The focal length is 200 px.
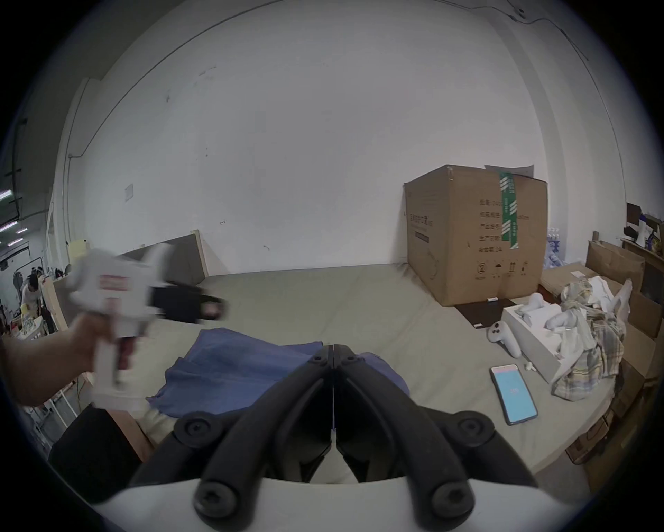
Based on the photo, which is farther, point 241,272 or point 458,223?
point 241,272

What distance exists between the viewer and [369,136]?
102.3 cm

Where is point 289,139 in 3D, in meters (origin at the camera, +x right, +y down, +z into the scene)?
(-0.270, -0.810, 1.077)

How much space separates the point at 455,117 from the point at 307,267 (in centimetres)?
146.0

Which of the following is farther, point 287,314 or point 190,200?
point 190,200

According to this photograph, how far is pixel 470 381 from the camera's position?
310 millimetres

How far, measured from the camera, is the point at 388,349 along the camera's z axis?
0.475 metres

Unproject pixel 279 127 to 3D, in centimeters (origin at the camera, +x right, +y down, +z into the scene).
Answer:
(-34.0, -90.4, 105.5)

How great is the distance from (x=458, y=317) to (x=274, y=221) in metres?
1.158

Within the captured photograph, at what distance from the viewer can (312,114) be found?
1.011m

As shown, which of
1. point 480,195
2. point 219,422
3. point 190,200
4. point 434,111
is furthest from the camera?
point 190,200

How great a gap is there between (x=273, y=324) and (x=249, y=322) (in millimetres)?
101

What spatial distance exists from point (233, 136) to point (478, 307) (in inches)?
67.56

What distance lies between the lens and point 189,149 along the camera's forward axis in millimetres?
1124

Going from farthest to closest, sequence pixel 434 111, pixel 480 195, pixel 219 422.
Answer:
pixel 434 111, pixel 480 195, pixel 219 422

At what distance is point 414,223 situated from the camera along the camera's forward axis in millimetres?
976

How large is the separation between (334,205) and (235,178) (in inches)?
28.53

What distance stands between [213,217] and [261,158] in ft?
1.861

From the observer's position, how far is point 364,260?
4.100ft

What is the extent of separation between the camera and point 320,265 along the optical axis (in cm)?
129.1

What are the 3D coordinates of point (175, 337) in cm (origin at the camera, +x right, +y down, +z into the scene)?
(-59.2, 27.0, 55.9)

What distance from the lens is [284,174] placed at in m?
1.149
